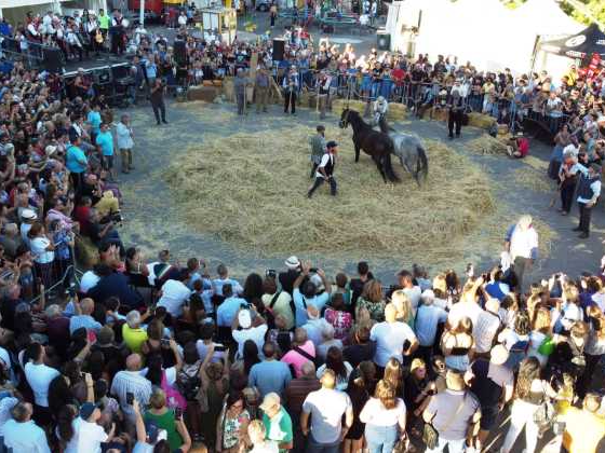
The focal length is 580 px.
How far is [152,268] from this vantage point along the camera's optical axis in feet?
25.7

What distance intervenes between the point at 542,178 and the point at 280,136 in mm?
6993

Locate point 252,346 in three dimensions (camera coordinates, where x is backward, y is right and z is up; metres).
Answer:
(-5.67, -0.49, -1.19)

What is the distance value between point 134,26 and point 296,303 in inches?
1115

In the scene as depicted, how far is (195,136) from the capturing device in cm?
1686

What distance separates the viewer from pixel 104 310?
620 cm

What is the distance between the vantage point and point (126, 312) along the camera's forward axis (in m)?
7.03

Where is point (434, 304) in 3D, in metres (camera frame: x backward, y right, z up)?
(-6.89, 1.59, -0.94)

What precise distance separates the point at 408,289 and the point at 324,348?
1606mm

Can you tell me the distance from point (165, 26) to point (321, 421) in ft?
106

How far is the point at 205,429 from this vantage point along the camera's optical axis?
5763 mm

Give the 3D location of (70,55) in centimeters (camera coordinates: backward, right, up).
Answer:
(-2285, -916, 677)

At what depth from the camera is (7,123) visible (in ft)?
39.5

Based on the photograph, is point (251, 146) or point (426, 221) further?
point (251, 146)

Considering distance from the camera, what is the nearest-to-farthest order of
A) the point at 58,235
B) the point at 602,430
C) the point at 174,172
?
1. the point at 602,430
2. the point at 58,235
3. the point at 174,172

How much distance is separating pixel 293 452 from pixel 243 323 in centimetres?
148

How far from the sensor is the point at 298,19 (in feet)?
121

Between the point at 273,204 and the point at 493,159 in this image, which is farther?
the point at 493,159

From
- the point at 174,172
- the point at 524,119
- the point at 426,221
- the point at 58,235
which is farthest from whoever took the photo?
the point at 524,119

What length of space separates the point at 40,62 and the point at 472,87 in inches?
587

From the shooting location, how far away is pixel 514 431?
588 cm

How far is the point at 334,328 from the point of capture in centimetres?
639

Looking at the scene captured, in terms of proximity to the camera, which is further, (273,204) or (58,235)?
(273,204)
